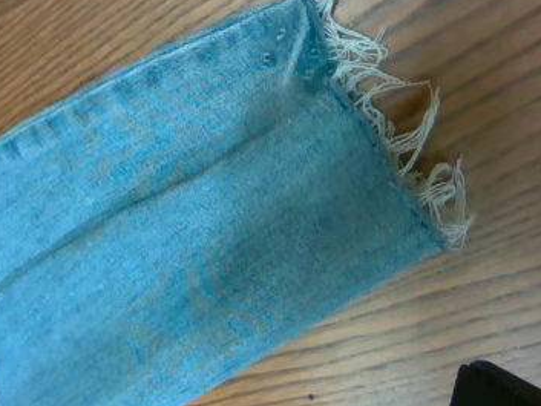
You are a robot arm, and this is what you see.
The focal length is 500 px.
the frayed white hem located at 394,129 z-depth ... 21 centimeters
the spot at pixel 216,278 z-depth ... 25 centimeters
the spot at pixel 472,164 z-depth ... 21 centimeters
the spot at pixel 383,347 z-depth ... 24 centimeters
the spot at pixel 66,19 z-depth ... 22 centimeters
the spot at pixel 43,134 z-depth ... 24 centimeters
